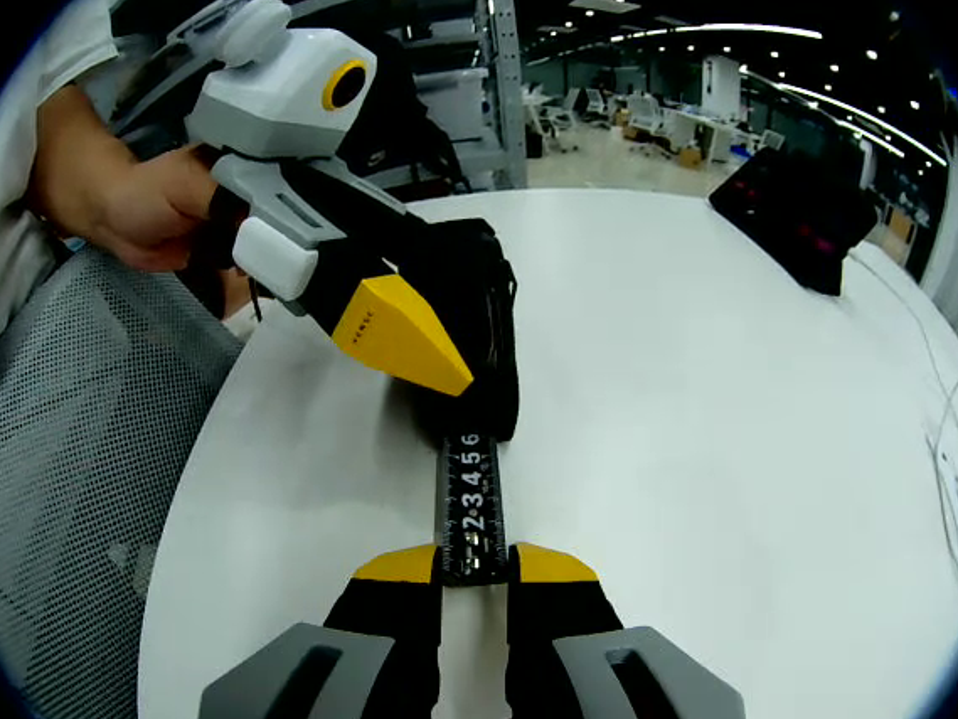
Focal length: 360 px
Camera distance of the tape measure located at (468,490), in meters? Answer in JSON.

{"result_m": 0.128}

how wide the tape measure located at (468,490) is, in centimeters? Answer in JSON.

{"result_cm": 2.2}

